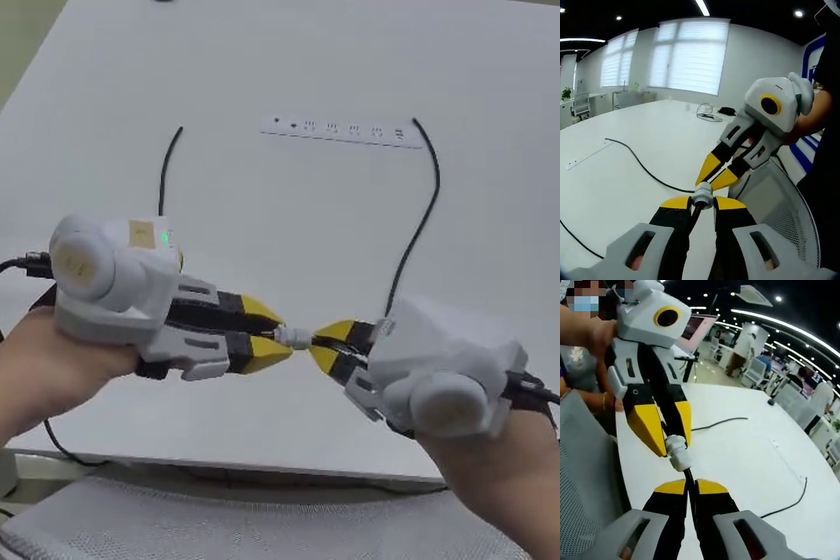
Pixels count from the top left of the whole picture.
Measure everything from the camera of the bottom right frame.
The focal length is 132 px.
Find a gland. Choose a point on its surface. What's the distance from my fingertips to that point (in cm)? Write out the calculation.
Where the fingertips would meet: at (690, 476), depth: about 12.5 cm
Gland: at (677, 452), depth: about 11.2 cm
Forward = object depth - fingertip depth = 11.2 - 12.5 = -1.3 cm
Right of the fingertips: about -1.2 cm
Down from the fingertips: about -3.0 cm
Straight-line distance = sqrt(forward^2 + right^2 + down^2) = sqrt((-1.3)^2 + (-1.2)^2 + (-3.0)^2) = 3.5 cm
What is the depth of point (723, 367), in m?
3.826
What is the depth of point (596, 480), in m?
0.196
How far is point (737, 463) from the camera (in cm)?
36.5
